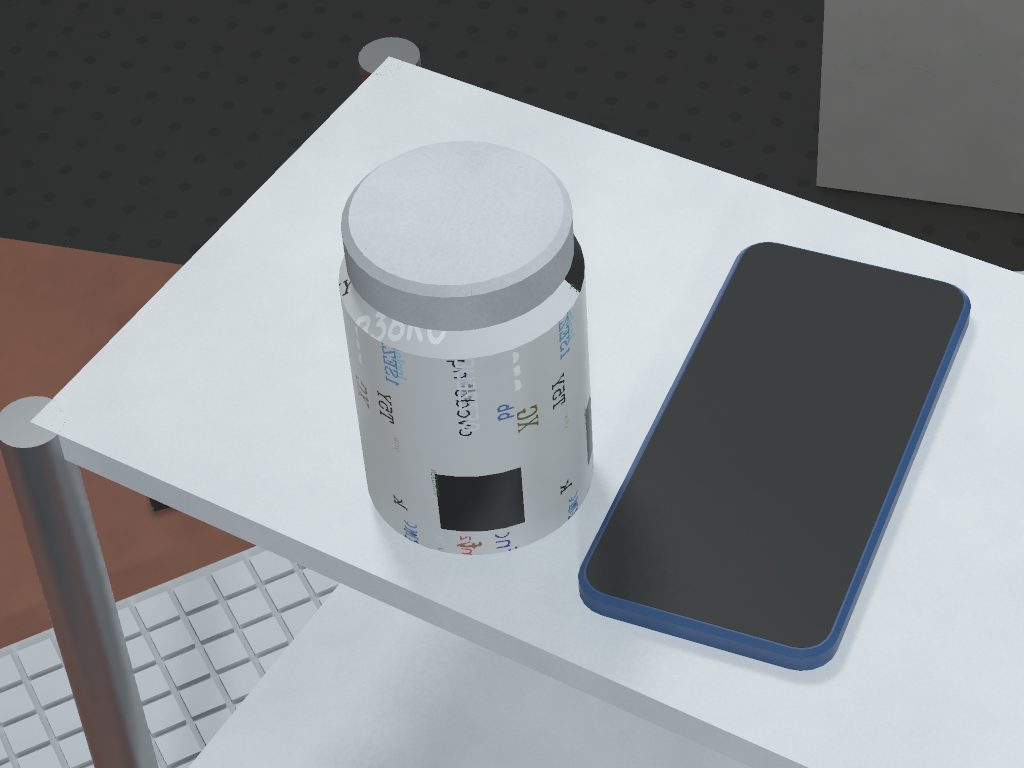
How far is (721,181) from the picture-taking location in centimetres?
74.8

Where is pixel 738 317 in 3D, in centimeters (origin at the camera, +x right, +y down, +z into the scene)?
(6.3, -1.9, 69.5)

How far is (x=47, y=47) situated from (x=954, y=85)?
102.7 centimetres

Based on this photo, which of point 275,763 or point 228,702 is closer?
point 275,763

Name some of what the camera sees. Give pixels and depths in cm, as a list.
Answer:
- phone (778, 456): 65.8 cm

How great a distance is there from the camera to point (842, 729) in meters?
0.606

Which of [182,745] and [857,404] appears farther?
[182,745]

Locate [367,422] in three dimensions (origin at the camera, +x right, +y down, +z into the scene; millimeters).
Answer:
(-36, 10, 629)

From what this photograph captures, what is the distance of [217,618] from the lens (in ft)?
3.729

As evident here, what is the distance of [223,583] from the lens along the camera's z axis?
45.31 inches

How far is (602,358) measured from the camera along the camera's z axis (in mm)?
698

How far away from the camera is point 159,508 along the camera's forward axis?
3.955 ft

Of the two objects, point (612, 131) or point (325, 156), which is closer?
point (325, 156)

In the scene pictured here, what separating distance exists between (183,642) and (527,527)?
0.518 m

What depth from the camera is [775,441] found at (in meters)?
0.662

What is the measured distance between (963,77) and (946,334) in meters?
1.781

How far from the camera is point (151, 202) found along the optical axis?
2.606 metres

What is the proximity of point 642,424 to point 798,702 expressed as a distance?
0.333 feet
